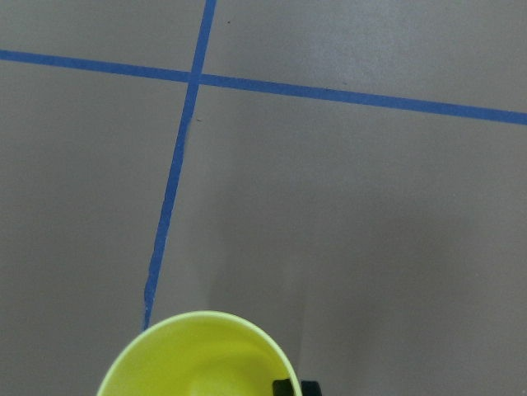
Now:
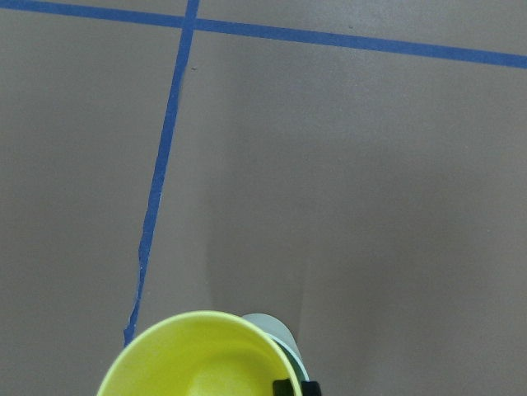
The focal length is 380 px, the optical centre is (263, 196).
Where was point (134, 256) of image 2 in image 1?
[139, 298]
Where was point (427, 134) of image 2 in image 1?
[417, 183]
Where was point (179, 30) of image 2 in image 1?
[186, 84]
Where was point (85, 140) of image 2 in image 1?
[95, 186]
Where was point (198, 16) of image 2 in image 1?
[203, 72]
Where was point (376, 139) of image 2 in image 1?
[370, 187]
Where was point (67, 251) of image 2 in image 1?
[75, 292]
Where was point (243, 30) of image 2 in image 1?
[245, 85]
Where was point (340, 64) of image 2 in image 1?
[335, 117]
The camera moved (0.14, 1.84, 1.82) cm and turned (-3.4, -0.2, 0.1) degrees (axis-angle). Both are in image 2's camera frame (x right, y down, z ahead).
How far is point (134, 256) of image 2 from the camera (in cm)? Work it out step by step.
In image 1: (139, 298)
Lens distortion: small
With the camera's turn undone = (139, 298) rotated by (3.4, 0.2, -0.1) degrees = (142, 274)
Parallax in y = 274 − 256 = 18 px
Pixels from centre = 274 − 196 = 78 px
Depth = (focal length × move down − pixels from centre × move ahead) ÷ parallax = (380 × 1.84 − 78 × 1.82) ÷ 18 = (699.2 − 141.96) ÷ 18 = 557.24 ÷ 18 = 31.0 cm
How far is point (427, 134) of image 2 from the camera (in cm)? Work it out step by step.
In image 1: (417, 183)
Lens distortion: small
With the camera's turn undone = (417, 183) rotated by (3.4, 0.2, -0.1) degrees = (419, 160)
Parallax in y = 160 − 134 = 26 px
Pixels from centre = 160 − 196 = -36 px
Depth = (focal length × move down − pixels from centre × move ahead) ÷ parallax = (380 × 1.84 − (-36) × 1.82) ÷ 26 = (699.2 − (-65.52)) ÷ 26 = 764.72 ÷ 26 = 29.4 cm
